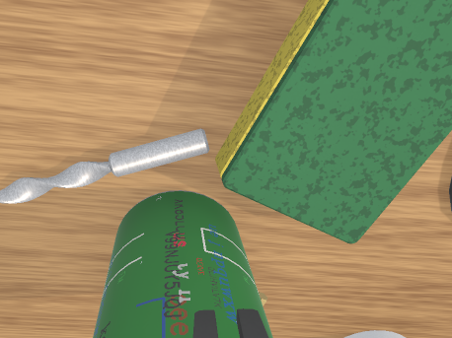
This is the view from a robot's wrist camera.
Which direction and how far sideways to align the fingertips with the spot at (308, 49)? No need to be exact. Right: 0.04 m
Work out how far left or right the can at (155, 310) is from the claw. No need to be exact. Left: 0.02 m
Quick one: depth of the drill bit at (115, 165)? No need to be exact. 0.16 m
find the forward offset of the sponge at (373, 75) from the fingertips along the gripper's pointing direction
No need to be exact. 0.07 m
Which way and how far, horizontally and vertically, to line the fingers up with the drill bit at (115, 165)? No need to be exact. Left: 0.04 m; up: 0.00 m
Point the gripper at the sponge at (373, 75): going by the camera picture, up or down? Up
